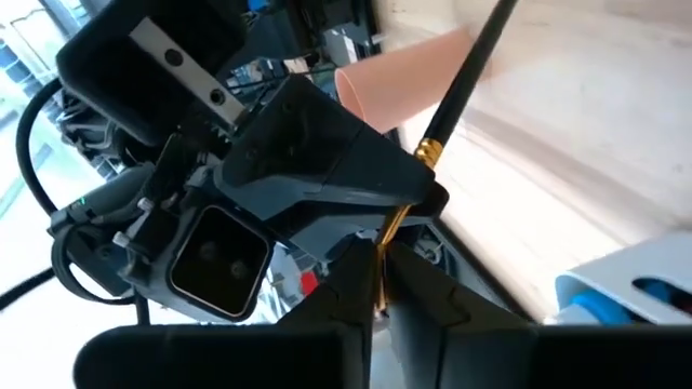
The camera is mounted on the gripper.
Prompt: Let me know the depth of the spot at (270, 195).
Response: Around 14.0cm

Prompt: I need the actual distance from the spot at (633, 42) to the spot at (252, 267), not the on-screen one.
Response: Around 24.8cm

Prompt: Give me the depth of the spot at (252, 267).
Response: Around 18.1cm

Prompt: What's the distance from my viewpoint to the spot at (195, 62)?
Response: Around 13.9cm

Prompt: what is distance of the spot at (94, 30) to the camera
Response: Around 12.1cm

